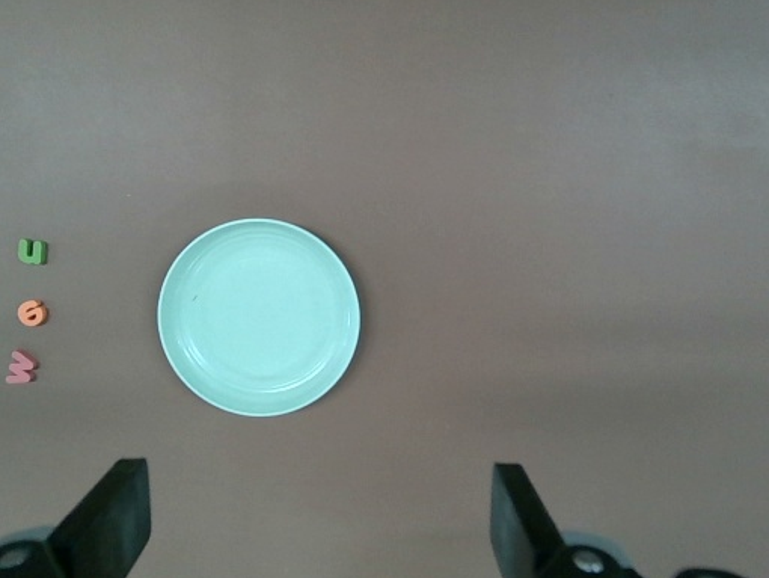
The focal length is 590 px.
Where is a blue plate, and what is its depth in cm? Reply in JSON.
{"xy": [258, 298], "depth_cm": 59.1}
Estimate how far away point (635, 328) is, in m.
0.600
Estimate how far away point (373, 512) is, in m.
0.625
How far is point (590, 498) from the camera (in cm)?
62.3
